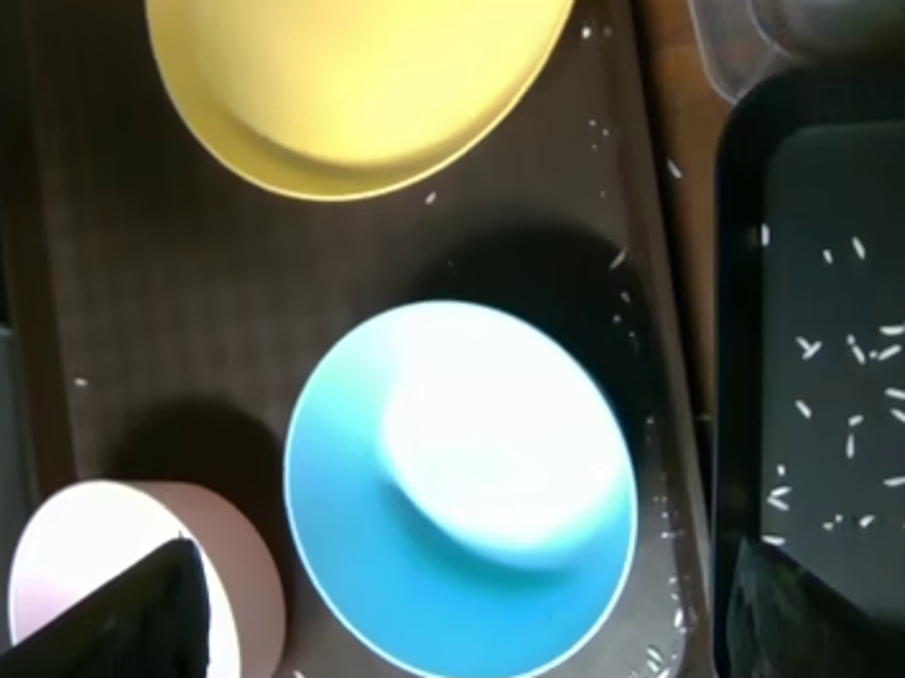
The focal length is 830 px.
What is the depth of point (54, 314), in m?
0.39
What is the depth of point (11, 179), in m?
0.39
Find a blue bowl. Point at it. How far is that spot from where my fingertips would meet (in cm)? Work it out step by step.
Where the fingertips would meet: at (457, 614), depth ≈ 9.5 cm
Blue bowl: at (465, 490), depth ≈ 30.0 cm
Ahead = object depth - fingertip depth = 30.0 - 9.5 = 20.5 cm
Right of the fingertips ≈ 0.2 cm
Down from the fingertips ≈ 3.1 cm
Total distance = √(ahead² + right² + down²) = √(20.5² + 0.2² + 3.1²) = 20.7 cm
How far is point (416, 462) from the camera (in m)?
0.31
